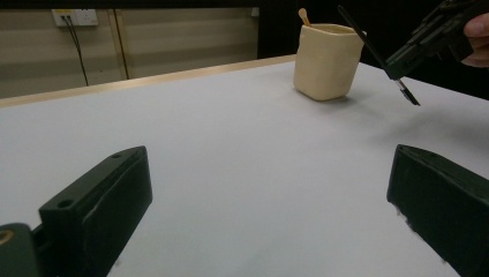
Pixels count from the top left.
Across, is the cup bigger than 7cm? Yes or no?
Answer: Yes.
